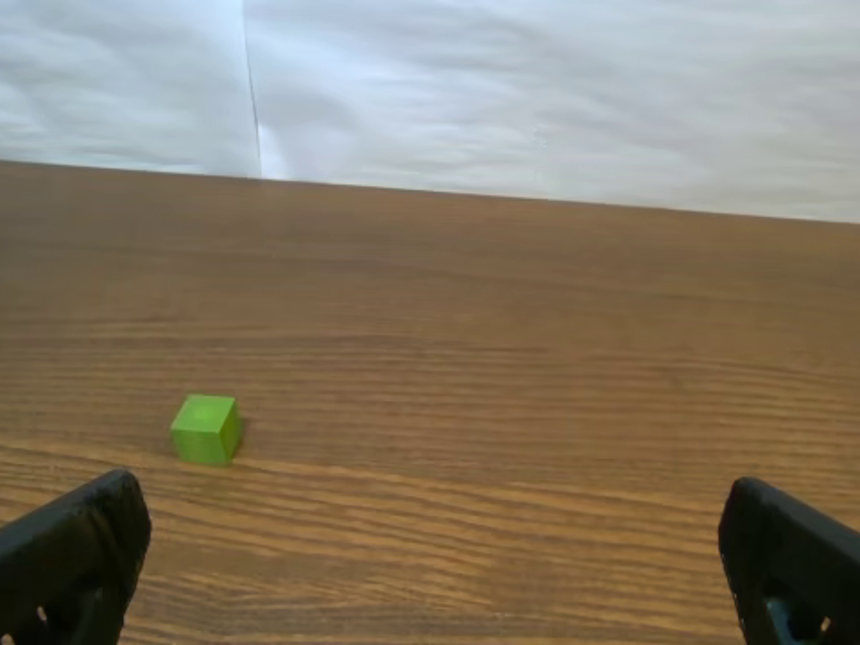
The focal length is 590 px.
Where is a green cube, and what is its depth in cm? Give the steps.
Location: (208, 423)
Edges: (171, 429), (240, 429)
Size in the image = 240 - 171 = 69 px
Real size ~ 3.6 cm
Depth = focal length * real size / size in the image = 590 * 3.6 / 69 = 30.8 cm
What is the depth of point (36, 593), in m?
0.073
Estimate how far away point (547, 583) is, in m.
0.272
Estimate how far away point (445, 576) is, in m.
0.273
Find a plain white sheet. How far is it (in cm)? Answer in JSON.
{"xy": [65, 81], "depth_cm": 60.6}
